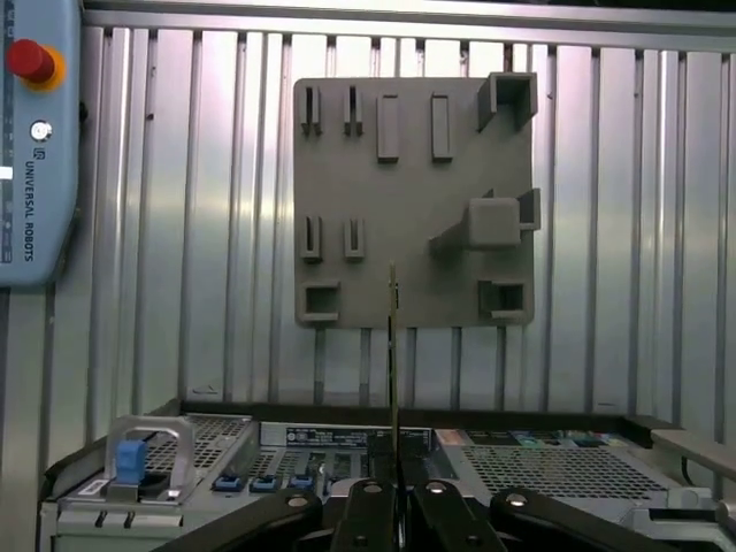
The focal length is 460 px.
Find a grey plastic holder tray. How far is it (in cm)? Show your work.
Pixel: (412, 167)
Edge pixels: (414, 79), (419, 327)
Apparent span = √((419 - 414)² + (327 - 79)²) = 248 px
True span ≈ 21.7 cm
Depth = focal length · true span / apparent span = 460 · 21.7 / 248 = 40.2 cm
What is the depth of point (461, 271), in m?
0.394
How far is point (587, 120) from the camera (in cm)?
40.7
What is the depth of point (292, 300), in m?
0.400
